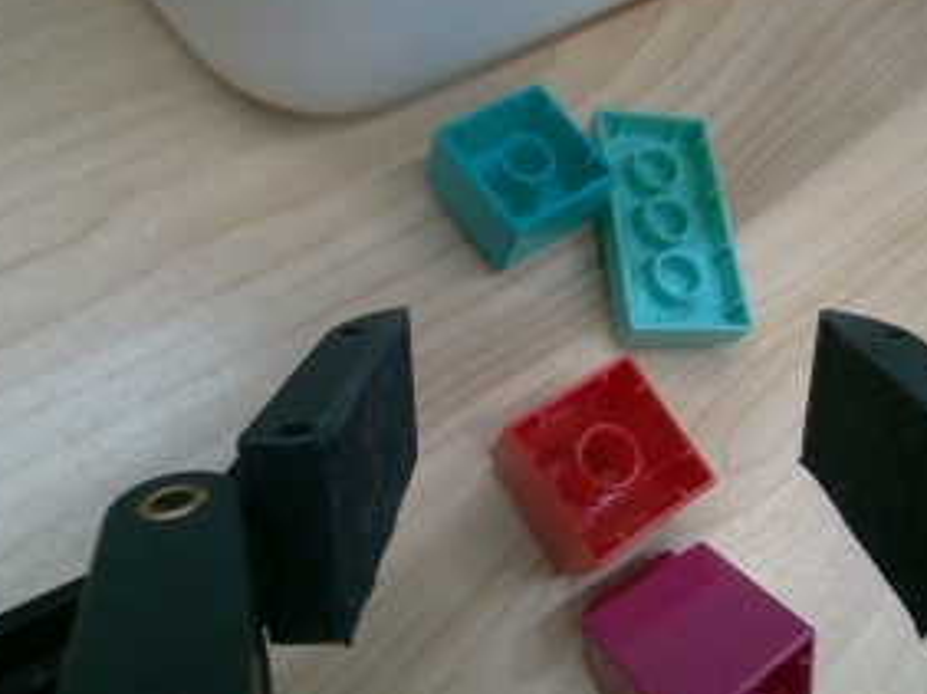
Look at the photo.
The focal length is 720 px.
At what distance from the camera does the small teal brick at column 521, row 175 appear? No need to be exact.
17 centimetres.
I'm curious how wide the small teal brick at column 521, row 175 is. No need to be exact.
4 centimetres.
